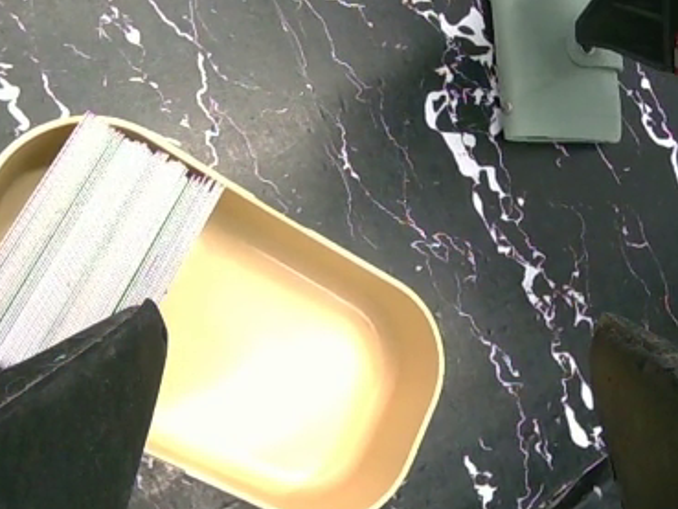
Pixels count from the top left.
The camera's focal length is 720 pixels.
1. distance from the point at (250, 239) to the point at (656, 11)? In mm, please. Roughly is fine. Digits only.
210
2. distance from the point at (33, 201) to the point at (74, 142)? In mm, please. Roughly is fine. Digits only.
23
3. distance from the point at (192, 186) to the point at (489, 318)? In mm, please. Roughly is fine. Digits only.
177
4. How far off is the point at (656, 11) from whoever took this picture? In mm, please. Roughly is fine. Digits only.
316
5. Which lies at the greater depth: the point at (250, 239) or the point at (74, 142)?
point at (250, 239)
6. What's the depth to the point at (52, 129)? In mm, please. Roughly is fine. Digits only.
255
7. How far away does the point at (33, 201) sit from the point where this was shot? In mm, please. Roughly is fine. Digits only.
233
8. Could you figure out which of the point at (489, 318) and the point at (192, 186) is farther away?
point at (489, 318)
